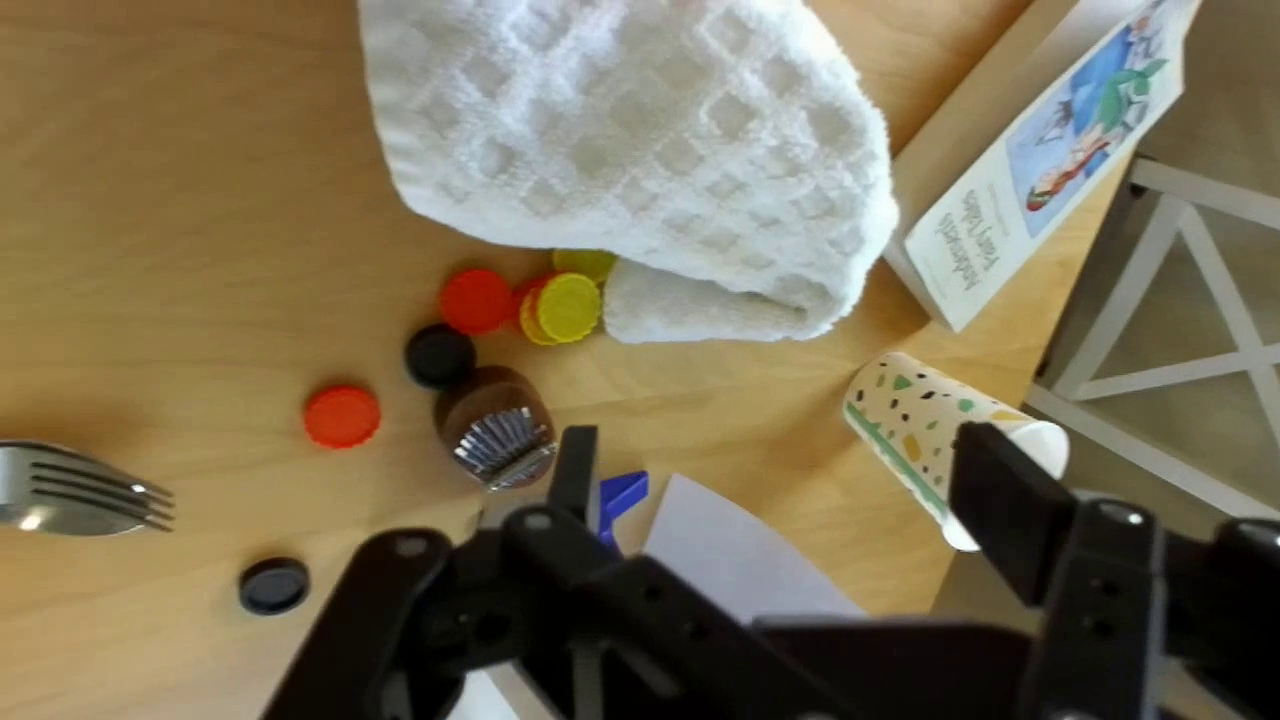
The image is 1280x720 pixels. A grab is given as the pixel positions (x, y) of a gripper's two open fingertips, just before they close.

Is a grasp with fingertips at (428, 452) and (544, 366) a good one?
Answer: Yes

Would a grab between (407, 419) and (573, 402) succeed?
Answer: Yes

